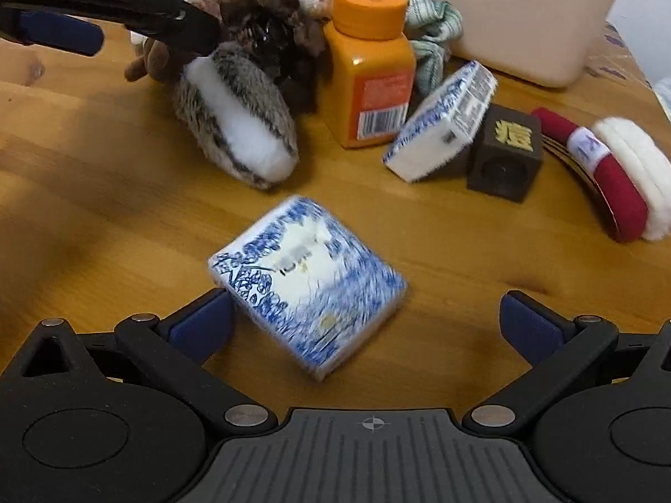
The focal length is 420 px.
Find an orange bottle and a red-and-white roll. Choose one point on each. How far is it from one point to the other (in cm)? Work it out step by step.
Orange bottle: pixel (372, 68), depth ≈ 18.9 cm
Red-and-white roll: pixel (622, 174), depth ≈ 18.5 cm
Gap in the image plane ≈ 13.5 cm
Depth gap = 18.9 - 18.5 = 0.4 cm
Distance = sqrt(gap in the image plane^2 + depth gap^2) = sqrt(13.5^2 + 0.4^2) = 13.5 cm
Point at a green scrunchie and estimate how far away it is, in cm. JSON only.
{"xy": [434, 29], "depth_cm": 25.9}
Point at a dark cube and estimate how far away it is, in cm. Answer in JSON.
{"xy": [507, 155], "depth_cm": 19.5}
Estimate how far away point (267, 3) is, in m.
0.176
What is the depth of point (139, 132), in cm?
21.5
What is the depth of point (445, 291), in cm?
17.2
